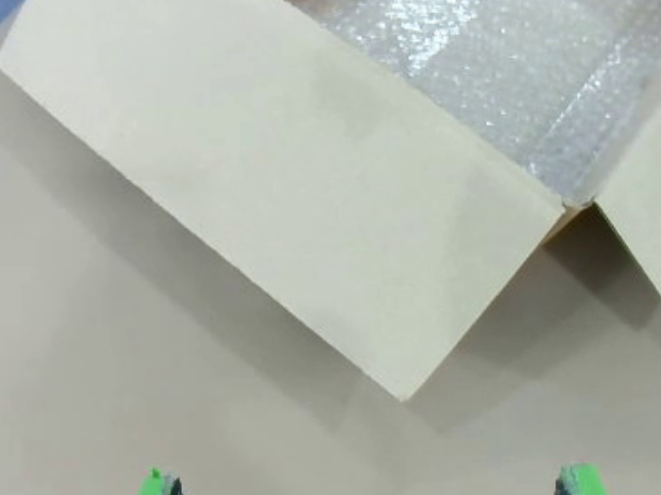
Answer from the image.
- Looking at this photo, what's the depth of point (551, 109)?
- Close to 405 mm.
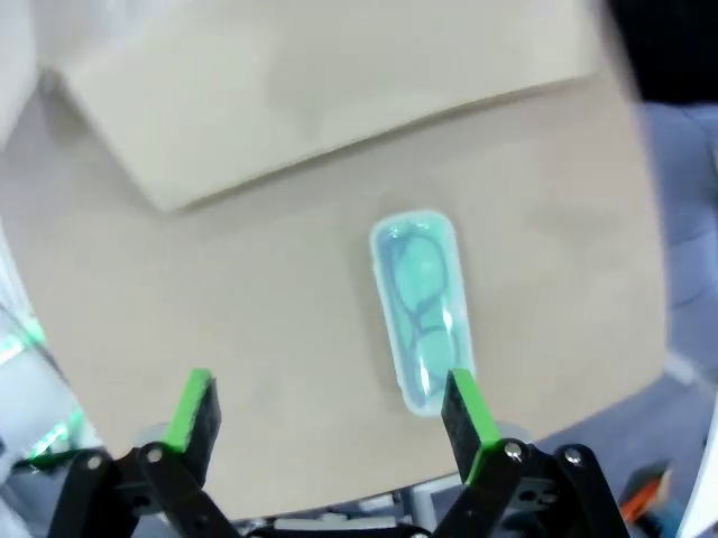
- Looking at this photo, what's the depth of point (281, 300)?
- Close to 310 mm.
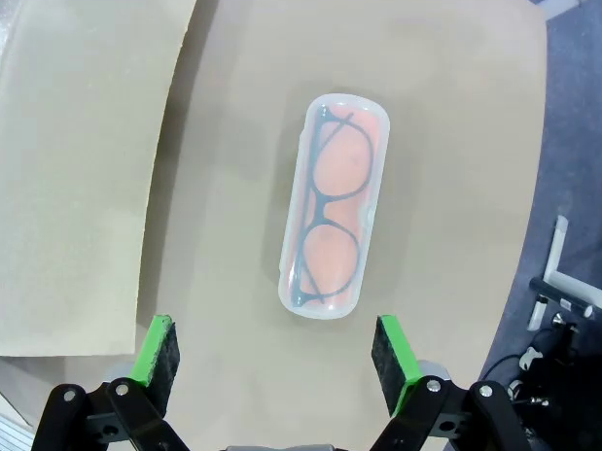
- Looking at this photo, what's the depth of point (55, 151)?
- Close to 186 mm.
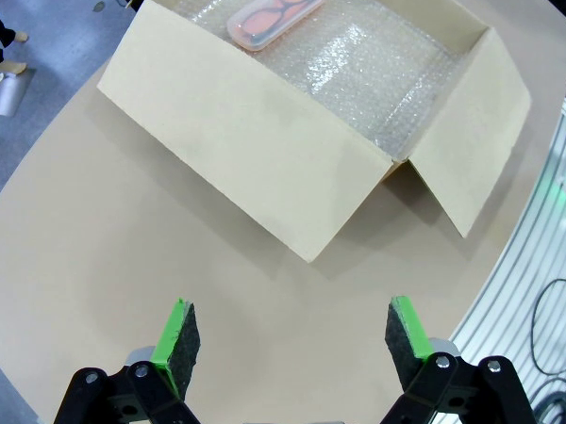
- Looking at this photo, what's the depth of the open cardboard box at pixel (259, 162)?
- Close to 327 mm.
